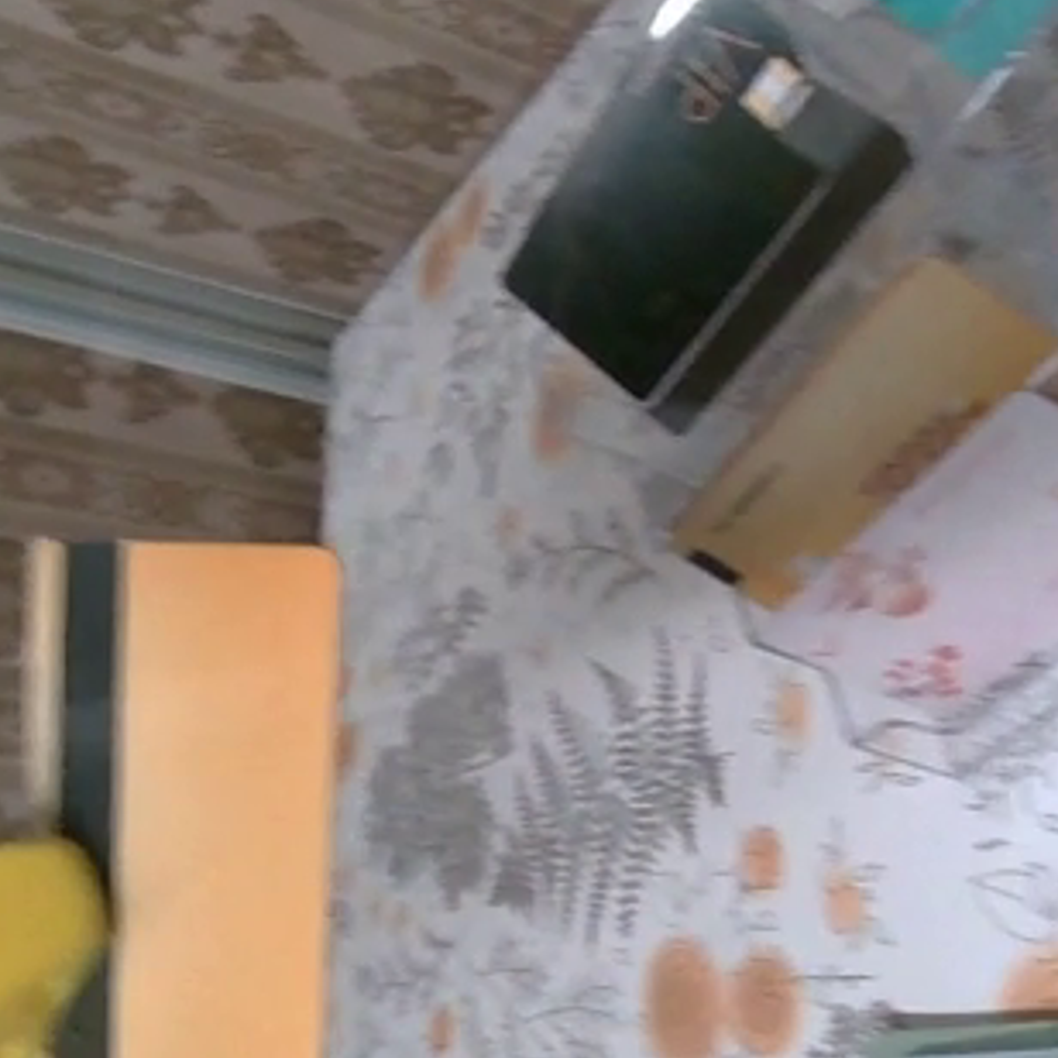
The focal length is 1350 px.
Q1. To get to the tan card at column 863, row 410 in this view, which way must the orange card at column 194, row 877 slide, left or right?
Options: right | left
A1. right

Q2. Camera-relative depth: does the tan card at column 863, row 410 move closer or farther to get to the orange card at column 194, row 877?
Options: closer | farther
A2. closer

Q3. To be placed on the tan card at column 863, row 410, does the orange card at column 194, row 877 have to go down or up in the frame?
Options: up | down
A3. up

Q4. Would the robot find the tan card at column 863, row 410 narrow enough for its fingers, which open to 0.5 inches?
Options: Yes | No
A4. No

